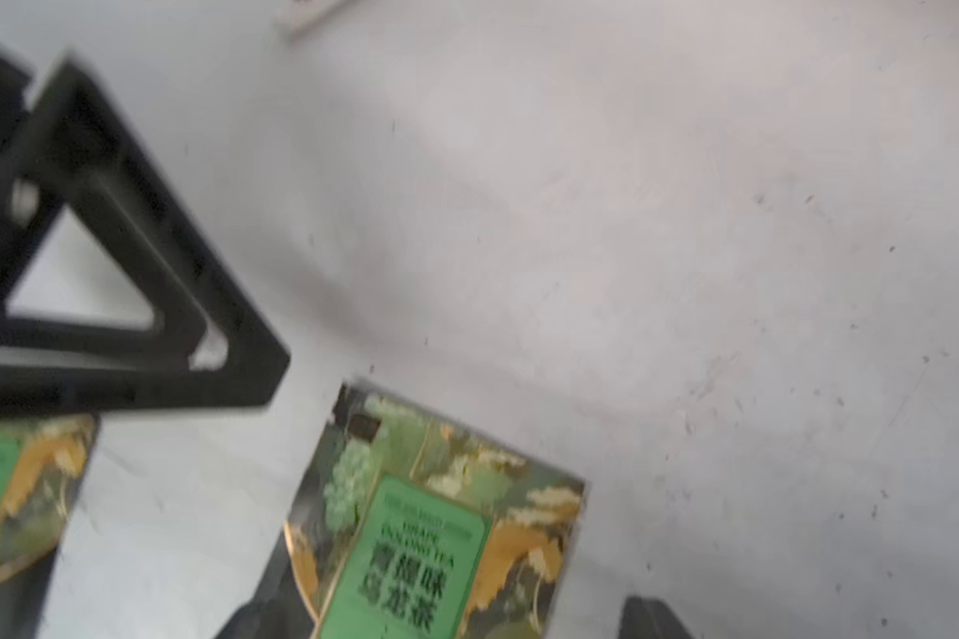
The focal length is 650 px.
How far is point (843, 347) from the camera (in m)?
0.201
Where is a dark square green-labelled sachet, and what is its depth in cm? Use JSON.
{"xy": [396, 601], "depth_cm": 18.4}
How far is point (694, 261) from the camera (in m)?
0.218
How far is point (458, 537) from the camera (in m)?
0.190
